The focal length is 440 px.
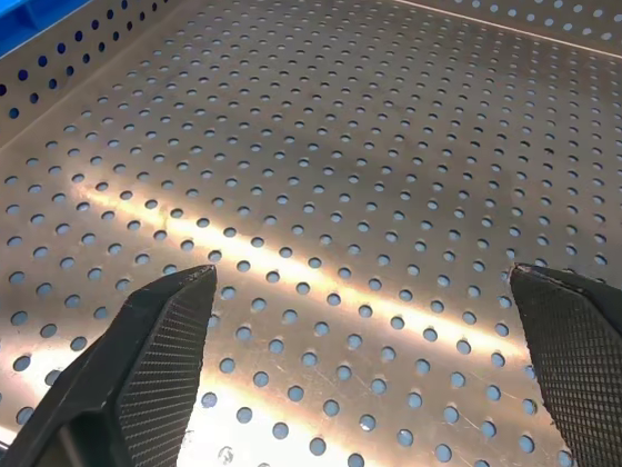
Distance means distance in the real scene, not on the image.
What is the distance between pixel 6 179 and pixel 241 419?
191 mm

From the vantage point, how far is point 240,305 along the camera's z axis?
218 millimetres

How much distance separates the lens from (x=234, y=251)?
0.773ft

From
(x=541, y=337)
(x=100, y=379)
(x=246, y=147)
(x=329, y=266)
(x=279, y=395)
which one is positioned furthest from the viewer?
(x=246, y=147)

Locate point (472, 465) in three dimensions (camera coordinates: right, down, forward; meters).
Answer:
(0.068, 0.098, 0.185)

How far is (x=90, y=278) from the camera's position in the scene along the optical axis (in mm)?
218

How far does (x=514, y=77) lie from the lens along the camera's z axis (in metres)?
0.362

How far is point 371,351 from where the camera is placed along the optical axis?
21.0 centimetres

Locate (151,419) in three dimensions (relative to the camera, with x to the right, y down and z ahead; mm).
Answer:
(-24, 29, 67)

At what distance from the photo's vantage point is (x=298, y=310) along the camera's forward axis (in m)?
0.219

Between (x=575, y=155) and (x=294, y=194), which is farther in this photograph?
(x=575, y=155)

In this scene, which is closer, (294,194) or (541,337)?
(541,337)

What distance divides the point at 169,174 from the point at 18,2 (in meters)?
0.125

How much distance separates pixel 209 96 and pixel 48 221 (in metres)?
0.136

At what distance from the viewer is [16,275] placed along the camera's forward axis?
0.216 meters

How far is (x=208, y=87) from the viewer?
316 mm

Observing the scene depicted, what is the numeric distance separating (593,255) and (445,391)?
134mm

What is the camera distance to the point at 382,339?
215mm

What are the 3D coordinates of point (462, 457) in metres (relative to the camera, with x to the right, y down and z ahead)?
(0.065, 0.095, 0.186)

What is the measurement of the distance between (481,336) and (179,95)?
24.8 cm

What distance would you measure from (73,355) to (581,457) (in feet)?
0.636

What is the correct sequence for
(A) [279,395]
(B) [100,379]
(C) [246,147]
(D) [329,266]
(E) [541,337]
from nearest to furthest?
1. (B) [100,379]
2. (E) [541,337]
3. (A) [279,395]
4. (D) [329,266]
5. (C) [246,147]

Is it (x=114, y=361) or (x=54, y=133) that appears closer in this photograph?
(x=114, y=361)
